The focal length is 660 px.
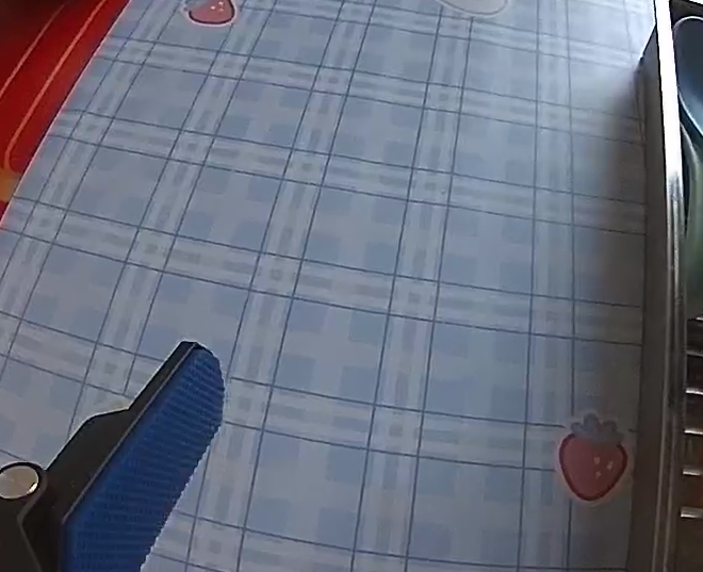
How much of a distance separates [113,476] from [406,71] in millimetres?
248

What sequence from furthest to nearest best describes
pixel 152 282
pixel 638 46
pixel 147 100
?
1. pixel 638 46
2. pixel 147 100
3. pixel 152 282

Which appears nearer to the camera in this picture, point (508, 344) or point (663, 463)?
point (663, 463)

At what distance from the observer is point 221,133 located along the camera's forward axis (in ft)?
0.89

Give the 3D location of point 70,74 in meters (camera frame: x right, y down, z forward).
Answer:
(-0.141, -0.095, 0.289)

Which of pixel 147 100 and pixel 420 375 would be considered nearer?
pixel 420 375

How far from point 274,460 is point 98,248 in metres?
0.11

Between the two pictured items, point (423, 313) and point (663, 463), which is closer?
point (663, 463)

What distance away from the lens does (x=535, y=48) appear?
11.79 inches

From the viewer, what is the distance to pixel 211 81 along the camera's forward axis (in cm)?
28.6

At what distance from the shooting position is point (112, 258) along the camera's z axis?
24.4cm

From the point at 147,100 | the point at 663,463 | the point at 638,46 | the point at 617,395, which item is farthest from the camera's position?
the point at 638,46

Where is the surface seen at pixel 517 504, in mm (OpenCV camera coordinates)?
(51, 73, 202)

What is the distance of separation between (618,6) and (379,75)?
149mm

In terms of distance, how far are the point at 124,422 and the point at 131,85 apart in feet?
0.76

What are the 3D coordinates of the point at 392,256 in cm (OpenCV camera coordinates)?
(1.5, -1.1, 24.6)

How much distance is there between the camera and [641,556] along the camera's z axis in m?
0.17

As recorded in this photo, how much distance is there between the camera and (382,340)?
0.23 m

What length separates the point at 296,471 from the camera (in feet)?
0.68

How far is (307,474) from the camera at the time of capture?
208 millimetres

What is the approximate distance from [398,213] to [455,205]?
2.3 cm

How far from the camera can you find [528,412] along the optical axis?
21.7 centimetres

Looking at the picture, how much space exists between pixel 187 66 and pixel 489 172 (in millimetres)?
149
